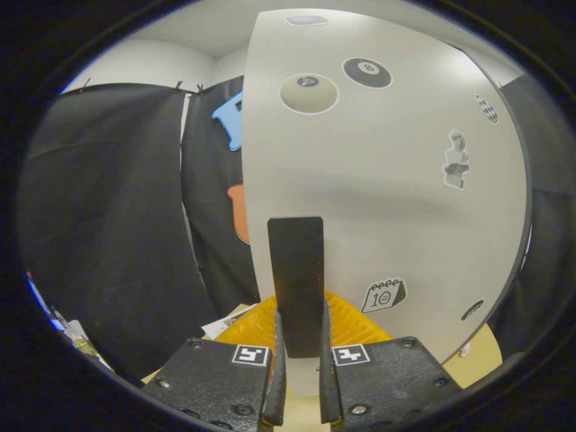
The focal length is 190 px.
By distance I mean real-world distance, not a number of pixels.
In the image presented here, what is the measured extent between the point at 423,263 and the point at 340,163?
0.129m

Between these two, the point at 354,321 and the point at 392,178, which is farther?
the point at 392,178

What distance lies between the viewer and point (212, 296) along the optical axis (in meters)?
0.871

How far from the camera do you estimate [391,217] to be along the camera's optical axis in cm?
13.9

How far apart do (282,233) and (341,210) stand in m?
0.060

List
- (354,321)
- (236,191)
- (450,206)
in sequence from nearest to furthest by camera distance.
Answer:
(354,321), (450,206), (236,191)

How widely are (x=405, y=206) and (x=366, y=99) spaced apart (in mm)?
112

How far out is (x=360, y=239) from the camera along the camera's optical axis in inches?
5.63

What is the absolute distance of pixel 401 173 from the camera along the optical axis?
0.133 metres

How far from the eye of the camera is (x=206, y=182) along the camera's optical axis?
790 mm

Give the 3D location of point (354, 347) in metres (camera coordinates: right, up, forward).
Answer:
(0.026, -0.062, 0.058)

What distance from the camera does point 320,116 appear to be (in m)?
0.134

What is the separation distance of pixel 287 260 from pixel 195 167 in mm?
863

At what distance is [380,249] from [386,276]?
0.032 meters

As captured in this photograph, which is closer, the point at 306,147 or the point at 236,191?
the point at 306,147

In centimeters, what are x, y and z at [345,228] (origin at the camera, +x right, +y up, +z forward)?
(4.4, -1.1, 14.3)

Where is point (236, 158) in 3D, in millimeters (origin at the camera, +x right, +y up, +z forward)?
(-212, 269, 742)

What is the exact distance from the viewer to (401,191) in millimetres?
135

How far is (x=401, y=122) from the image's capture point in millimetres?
126

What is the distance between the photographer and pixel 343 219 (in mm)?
142

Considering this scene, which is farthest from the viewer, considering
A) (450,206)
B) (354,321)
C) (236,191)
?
(236,191)

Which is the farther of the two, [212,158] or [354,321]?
[212,158]

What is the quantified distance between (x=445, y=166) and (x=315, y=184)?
126mm
